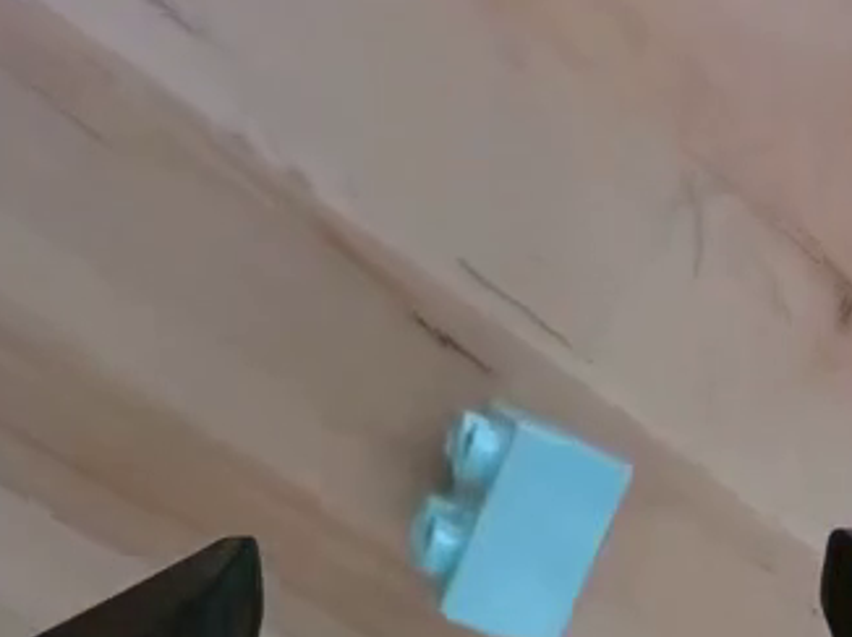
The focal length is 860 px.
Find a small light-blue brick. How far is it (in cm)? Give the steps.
Pixel: (529, 526)
Edges: (466, 628), (553, 426)
Size in pixels = √((553 − 466)² + (628 − 426)²) = 220 px
True size ≈ 3.3 cm
Depth = focal length × true size ÷ size in pixels = 860 × 3.3 ÷ 220 = 12.9 cm
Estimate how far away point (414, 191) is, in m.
0.15
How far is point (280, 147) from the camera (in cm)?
14.5
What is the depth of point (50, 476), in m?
0.15
